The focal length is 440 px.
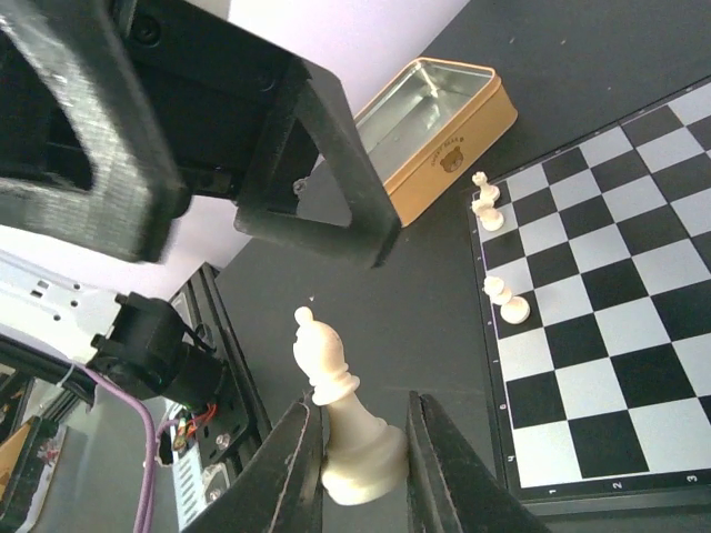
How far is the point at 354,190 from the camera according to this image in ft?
0.380

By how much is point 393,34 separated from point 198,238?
0.486m

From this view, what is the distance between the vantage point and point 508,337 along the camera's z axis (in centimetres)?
30.0

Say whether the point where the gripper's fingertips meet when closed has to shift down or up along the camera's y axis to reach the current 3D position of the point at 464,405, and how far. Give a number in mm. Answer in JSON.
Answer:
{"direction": "down", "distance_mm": 65}

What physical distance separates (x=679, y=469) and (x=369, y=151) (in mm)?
495

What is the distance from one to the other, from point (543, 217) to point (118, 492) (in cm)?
56.8

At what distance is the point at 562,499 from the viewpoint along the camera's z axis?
227 mm

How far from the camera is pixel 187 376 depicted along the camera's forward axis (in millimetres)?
457

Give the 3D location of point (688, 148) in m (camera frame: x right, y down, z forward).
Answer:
(0.232, -0.082, 0.295)

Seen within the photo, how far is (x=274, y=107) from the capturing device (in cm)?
14.8

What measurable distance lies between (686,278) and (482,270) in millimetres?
133

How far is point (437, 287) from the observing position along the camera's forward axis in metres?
0.391

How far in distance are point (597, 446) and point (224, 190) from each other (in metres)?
0.228

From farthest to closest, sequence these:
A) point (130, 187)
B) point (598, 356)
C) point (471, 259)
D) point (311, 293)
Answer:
1. point (311, 293)
2. point (471, 259)
3. point (598, 356)
4. point (130, 187)

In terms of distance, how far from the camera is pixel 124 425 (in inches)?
24.14

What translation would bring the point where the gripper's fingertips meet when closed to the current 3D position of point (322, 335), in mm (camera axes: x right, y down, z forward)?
(-8, -20, -9)

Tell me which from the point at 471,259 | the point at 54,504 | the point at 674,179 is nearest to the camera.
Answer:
the point at 674,179

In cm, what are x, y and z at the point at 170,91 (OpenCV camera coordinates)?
(-5.4, -5.3, 12.9)

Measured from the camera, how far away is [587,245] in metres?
0.301

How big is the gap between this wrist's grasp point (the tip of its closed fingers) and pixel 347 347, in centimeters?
32.8

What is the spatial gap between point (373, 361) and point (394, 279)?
0.289ft

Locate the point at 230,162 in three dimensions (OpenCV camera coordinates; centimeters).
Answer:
(-4.2, -3.7, 15.1)

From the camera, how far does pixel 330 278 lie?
0.505m

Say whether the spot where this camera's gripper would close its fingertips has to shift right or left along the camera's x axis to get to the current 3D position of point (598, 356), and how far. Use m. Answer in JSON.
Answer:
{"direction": "right", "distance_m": 0.144}

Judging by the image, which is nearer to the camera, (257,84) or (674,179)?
(257,84)

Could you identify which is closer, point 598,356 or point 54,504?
point 598,356

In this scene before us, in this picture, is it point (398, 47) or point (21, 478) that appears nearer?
point (21, 478)
